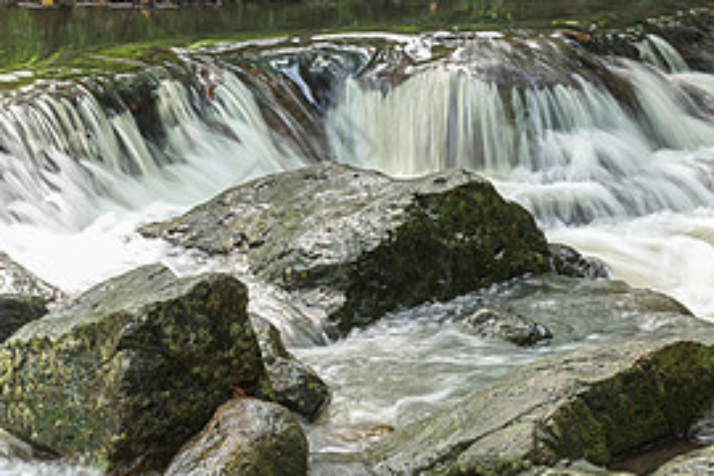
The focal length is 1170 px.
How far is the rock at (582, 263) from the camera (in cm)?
763.7
